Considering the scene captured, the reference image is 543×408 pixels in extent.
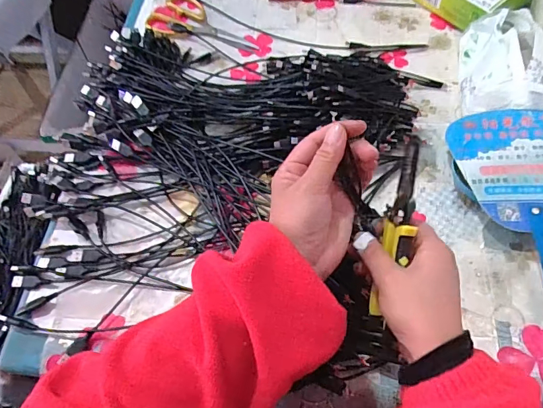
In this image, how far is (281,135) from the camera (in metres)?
0.53

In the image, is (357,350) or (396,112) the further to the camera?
(396,112)

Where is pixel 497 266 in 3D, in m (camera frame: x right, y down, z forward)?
(0.244, 0.067, 0.468)

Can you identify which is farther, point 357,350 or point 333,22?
point 333,22

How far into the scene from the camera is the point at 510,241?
0.49 m

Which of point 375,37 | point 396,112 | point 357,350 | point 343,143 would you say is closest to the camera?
point 343,143

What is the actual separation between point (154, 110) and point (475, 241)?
42.0cm

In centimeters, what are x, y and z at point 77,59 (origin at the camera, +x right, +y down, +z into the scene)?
(-49.3, -36.7, 113.5)

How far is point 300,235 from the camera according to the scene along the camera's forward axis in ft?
1.08

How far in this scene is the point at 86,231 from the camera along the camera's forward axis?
51.7 centimetres

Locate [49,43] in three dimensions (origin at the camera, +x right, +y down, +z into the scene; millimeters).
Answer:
(-556, -401, 1123)

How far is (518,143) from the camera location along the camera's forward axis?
507mm

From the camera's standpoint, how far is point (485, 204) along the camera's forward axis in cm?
47.5

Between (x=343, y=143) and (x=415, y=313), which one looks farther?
(x=343, y=143)

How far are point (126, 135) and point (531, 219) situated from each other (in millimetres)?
485

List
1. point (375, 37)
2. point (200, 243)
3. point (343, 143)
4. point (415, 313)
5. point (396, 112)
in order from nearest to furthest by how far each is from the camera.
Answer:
1. point (415, 313)
2. point (343, 143)
3. point (200, 243)
4. point (396, 112)
5. point (375, 37)

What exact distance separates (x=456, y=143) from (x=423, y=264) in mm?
239

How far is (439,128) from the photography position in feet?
1.85

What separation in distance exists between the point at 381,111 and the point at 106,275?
37.4cm

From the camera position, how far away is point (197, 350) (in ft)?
1.02

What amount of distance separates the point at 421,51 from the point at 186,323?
0.52 m

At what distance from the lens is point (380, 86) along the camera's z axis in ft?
1.77

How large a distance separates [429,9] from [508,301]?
458 mm
